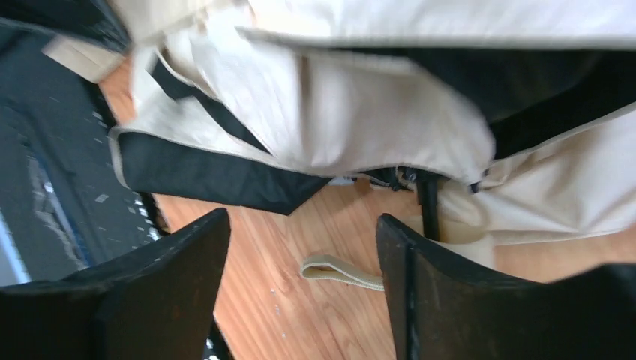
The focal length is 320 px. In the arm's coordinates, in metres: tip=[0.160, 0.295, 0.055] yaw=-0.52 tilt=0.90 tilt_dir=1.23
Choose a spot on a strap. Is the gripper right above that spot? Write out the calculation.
Strap: pixel (323, 266)
Where the gripper would land: (322, 208)
Error right in the picture ≈ 0.001 m
Error up in the picture ≈ -0.035 m
Picture right, in the arm's axes = (cos(yaw), sin(yaw)) = (cos(-0.52), sin(-0.52)) = (0.868, -0.497)
Picture up, in the arm's axes = (-sin(yaw), cos(yaw)) = (0.497, 0.868)
Move = error right × picture right + error up × picture up = 0.001 × (0.868, -0.497) + (-0.035) × (0.497, 0.868) = (-0.017, -0.031) m
New position = tip + move = (0.160, 0.295) + (-0.017, -0.031) = (0.143, 0.264) m
Distance to move = √((-0.017)² + (-0.031)²) = 0.035 m
Lined up (within 0.02 m)? 0.035 ≥ 0.02, so no
